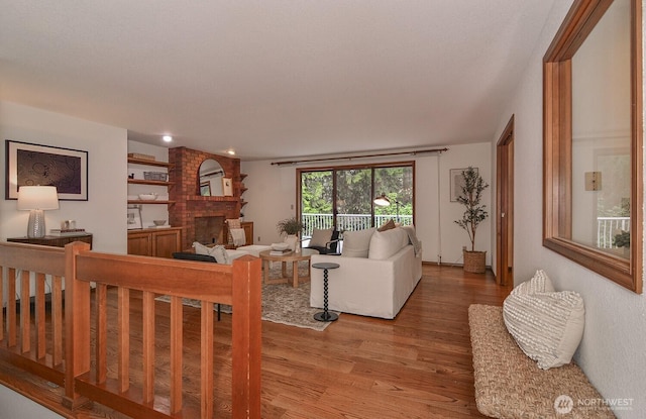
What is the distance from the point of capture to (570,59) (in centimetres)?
183

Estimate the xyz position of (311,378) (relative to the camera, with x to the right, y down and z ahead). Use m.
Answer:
(-0.08, 1.13, 2.09)

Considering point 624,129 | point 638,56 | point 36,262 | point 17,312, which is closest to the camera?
point 638,56

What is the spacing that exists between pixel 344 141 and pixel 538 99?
3500 millimetres

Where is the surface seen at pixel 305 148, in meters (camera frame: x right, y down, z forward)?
(-0.35, -1.20, 6.17)

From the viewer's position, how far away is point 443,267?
5.87 meters

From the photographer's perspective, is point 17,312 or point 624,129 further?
point 17,312

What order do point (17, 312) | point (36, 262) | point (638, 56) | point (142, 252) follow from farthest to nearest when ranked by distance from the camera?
point (142, 252)
point (17, 312)
point (36, 262)
point (638, 56)

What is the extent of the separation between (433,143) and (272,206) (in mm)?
4004

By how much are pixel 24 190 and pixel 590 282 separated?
483cm

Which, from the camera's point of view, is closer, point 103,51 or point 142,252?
point 103,51

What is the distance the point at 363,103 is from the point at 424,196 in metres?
3.28

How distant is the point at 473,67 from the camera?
259 cm

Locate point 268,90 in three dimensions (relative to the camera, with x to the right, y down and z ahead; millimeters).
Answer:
(-538, -1186, 3098)

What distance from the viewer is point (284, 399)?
187cm

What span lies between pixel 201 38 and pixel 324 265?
7.31ft

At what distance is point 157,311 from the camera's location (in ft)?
11.3

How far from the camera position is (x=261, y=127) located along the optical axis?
4570mm

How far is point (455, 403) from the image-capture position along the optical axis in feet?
5.95

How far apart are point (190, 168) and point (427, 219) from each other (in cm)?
484

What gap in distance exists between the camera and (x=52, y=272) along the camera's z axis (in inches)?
73.0

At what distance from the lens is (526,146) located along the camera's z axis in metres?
2.57

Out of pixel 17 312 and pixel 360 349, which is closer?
pixel 360 349
